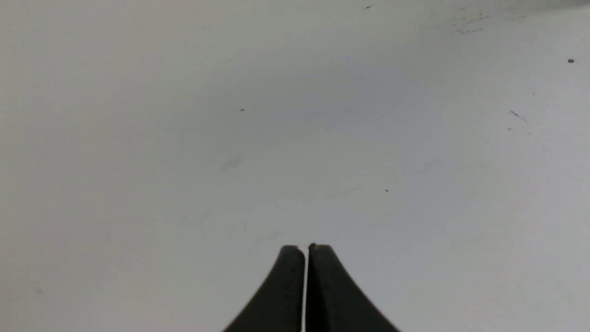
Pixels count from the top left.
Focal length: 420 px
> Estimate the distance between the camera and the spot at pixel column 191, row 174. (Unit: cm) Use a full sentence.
The scene depth at the spot at pixel column 191, row 174 is 36.6 cm.
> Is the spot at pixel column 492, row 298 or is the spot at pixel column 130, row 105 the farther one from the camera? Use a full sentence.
Of the spot at pixel column 492, row 298 and the spot at pixel column 130, row 105, the one sitting further away is the spot at pixel column 130, row 105.
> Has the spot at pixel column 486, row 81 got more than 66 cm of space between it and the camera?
no
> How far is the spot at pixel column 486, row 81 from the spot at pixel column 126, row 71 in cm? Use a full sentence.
The distance from the spot at pixel column 486, row 81 to the spot at pixel column 126, row 71 is 32.6 cm.
